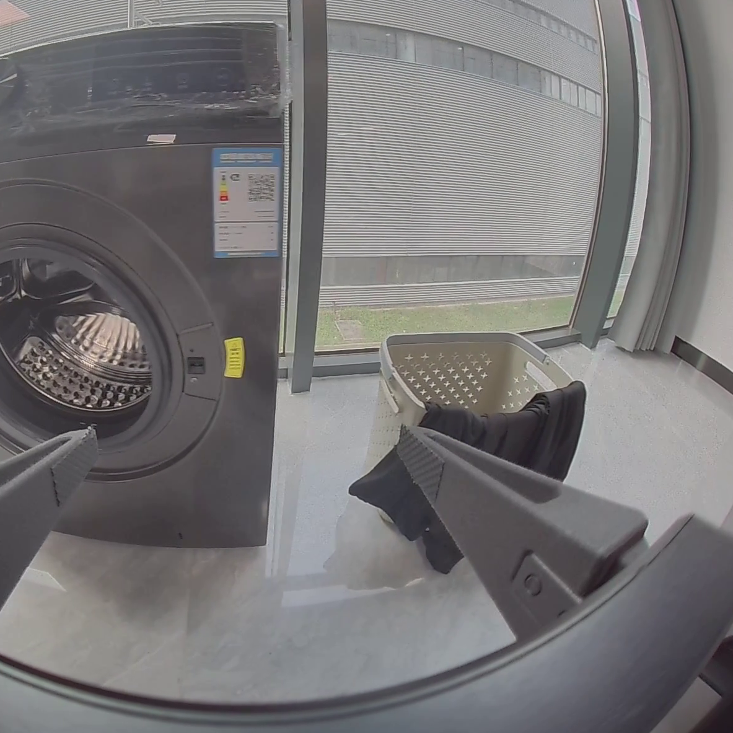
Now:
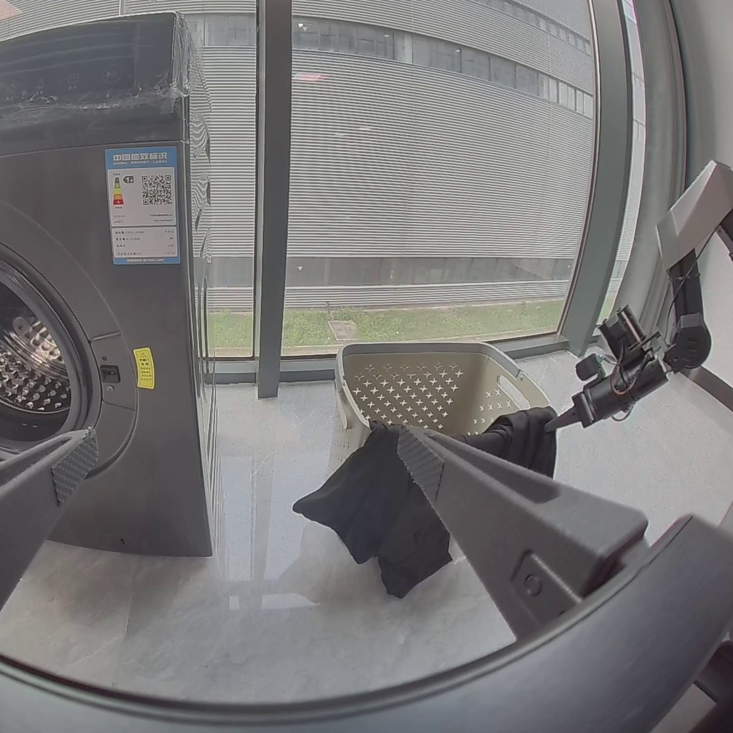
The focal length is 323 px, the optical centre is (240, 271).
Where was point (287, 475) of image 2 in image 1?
[324, 467]
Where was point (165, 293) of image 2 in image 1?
[261, 285]
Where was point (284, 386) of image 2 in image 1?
[315, 381]
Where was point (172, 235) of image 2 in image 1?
[273, 230]
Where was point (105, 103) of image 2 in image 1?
[216, 103]
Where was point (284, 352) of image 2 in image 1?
[316, 347]
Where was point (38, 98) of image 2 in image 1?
[144, 94]
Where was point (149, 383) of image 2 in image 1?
[236, 373]
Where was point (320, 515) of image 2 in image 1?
[374, 497]
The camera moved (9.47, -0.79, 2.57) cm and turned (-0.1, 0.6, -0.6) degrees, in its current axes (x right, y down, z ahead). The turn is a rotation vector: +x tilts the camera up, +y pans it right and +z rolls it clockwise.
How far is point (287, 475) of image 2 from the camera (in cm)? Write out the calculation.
Same point in image 1: (324, 467)
Lens distortion: too large to triangulate
Estimated depth ~ 71.1 cm
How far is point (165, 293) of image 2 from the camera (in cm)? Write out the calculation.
Same point in image 1: (261, 285)
Lens distortion: small
Corrected for the turn = (261, 285) rotated by (0.1, -0.6, 0.6) degrees = (257, 285)
Disparity in x = 257 - 165 = 92 px
Pixels from centre = 257 - 240 = 17 px
Depth = (focal length * move right - pixels from centre * move ahead) / disparity = (323 * 9.47 - 17 * 2.57) / 92 = (3058.81 - 43.69) / 92 = 3015.12 / 92 = 32.8 cm
